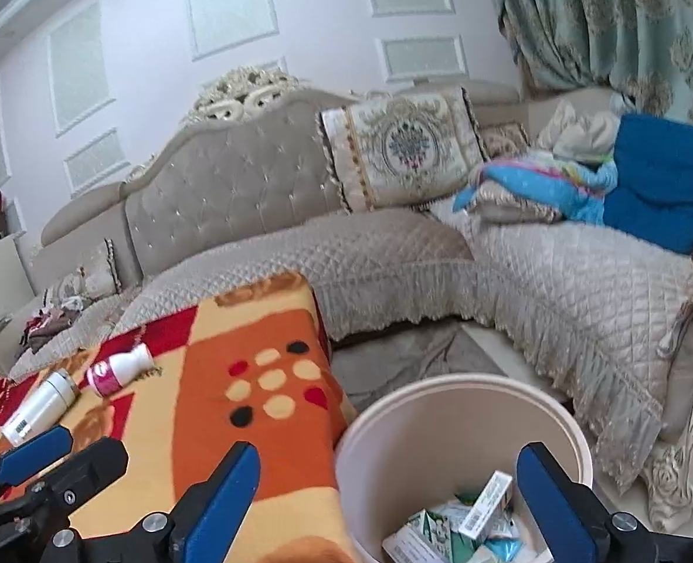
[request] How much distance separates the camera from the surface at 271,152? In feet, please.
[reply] 5.3
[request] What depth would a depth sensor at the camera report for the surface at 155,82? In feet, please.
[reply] 5.3
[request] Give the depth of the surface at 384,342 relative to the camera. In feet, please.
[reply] 4.2
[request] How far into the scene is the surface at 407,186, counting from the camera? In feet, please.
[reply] 5.0
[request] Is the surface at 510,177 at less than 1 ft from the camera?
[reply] no
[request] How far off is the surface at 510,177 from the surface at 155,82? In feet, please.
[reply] 6.2
